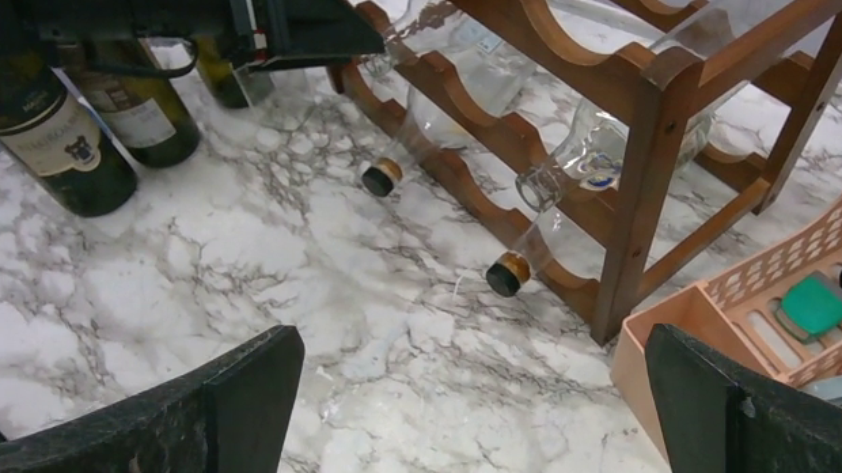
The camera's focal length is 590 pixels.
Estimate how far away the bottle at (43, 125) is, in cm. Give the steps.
Actual size ≈ 7.1 cm
Edges: (14, 157), (72, 95)
Size in the image = √((72 − 14)² + (157 − 95)²) = 85 px
Distance = focal length × actual size ÷ size in the image = 590 × 7.1 ÷ 85 = 49.3 cm
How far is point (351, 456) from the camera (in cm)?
44.1
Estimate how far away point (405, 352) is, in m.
0.486
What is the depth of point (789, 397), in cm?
9.4
